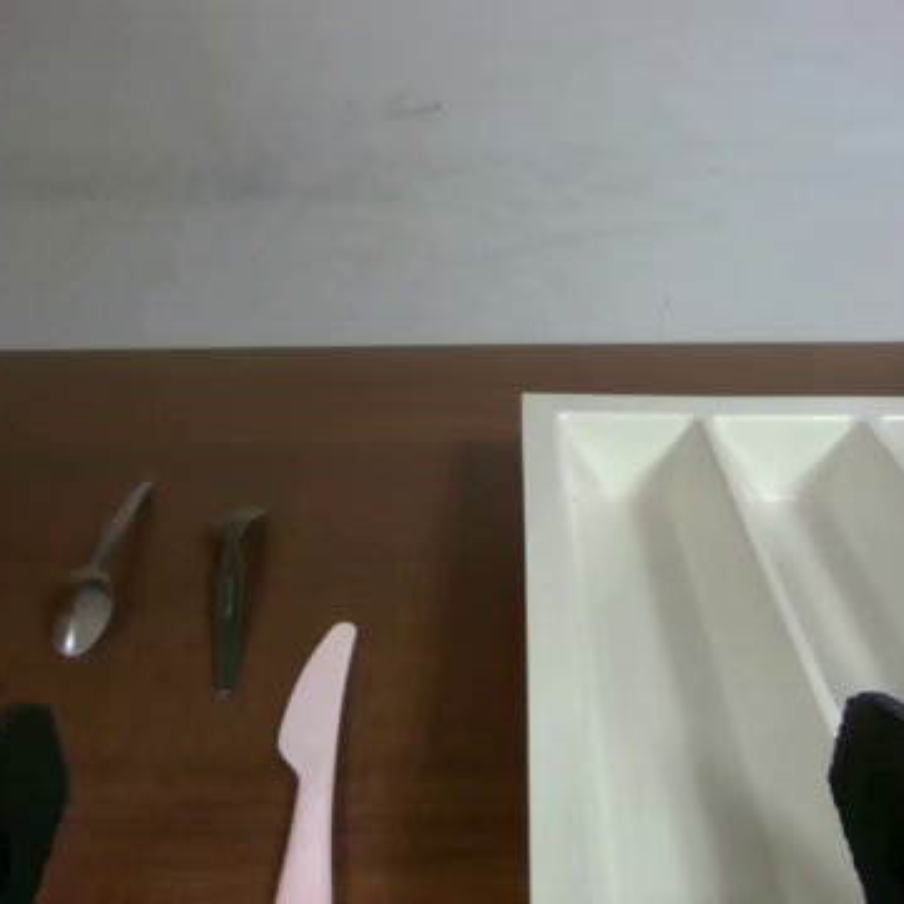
Prompt: Picture the gripper moving 0.54 meters forward the way it points: would its fingertips end up short of the shiny metal spoon near (x=86, y=613)?
(A) No
(B) Yes
Response: (A)

Prompt: The shiny metal spoon near (x=86, y=613) stays where it is. Does the white knife near (x=310, y=731) need to be moved left or right to reach it?
(A) right
(B) left
Response: (B)

Prompt: If the camera-carrying gripper advances 0.2 meters, do the fingertips stop short of the point even with the white knife near (x=310, y=731)?
(A) Yes
(B) No
Response: (B)

